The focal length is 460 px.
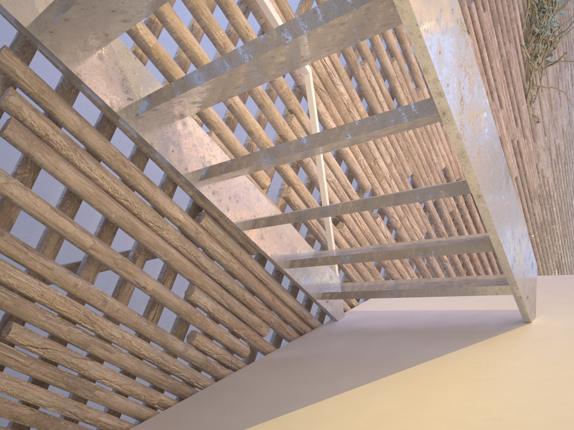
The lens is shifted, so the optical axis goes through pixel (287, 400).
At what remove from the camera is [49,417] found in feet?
2.55

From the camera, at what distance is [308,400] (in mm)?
854

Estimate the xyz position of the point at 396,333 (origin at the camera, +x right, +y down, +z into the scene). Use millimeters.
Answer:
(269, -163, 1134)

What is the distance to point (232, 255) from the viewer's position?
107 centimetres

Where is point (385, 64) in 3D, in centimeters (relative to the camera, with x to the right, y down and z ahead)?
(32, -108, 148)

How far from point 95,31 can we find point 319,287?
28.6 inches

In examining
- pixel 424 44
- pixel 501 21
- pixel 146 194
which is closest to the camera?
pixel 424 44

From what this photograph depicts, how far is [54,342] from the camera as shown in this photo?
77 centimetres

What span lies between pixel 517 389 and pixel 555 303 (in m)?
0.53

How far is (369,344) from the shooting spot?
109 centimetres

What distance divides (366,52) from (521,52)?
1.84m

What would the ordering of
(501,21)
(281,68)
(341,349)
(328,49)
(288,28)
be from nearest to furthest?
1. (288,28)
2. (328,49)
3. (281,68)
4. (341,349)
5. (501,21)

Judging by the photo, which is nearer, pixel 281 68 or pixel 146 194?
pixel 281 68

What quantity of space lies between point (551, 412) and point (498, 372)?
0.18 m

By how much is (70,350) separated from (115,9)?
503 millimetres

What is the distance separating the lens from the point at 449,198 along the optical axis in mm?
1994

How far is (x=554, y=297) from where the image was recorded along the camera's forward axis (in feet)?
3.87

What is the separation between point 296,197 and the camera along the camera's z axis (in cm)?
120

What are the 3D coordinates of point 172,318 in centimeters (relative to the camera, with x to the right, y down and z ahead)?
(-72, -51, 289)

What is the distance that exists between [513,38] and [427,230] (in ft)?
4.69

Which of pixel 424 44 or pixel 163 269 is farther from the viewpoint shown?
pixel 163 269

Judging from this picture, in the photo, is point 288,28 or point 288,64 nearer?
point 288,28

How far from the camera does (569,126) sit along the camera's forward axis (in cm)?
369
